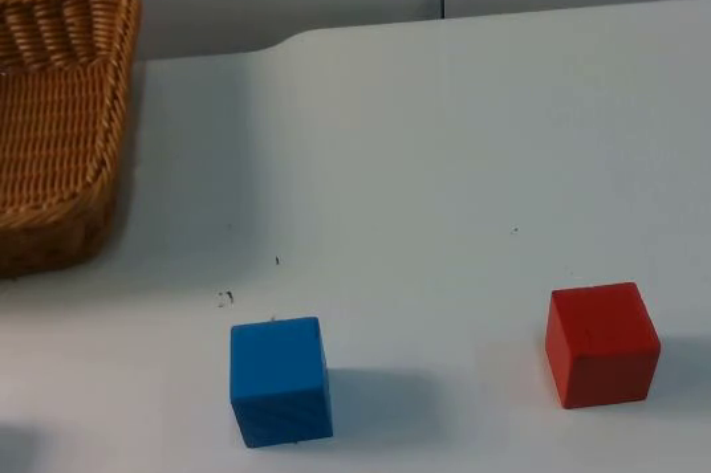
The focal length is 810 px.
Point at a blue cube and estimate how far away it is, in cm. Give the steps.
Location: (279, 379)
Edge pixels: (270, 320), (285, 443)
Size in pixels = sqrt((285 - 270)^2 + (443 - 320)^2) = 124 px
Real size: about 6.9 cm
Distance = focal length * real size / size in pixels = 810 * 6.9 / 124 = 45.1 cm
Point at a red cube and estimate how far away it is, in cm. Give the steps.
Location: (604, 345)
Edge pixels: (596, 287), (608, 402)
Size in pixels = sqrt((608 - 596)^2 + (402 - 287)^2) = 116 px
Real size: about 6.6 cm
Distance = focal length * real size / size in pixels = 810 * 6.6 / 116 = 46.1 cm
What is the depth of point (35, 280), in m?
0.548
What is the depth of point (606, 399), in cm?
46.0
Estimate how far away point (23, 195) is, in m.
0.594
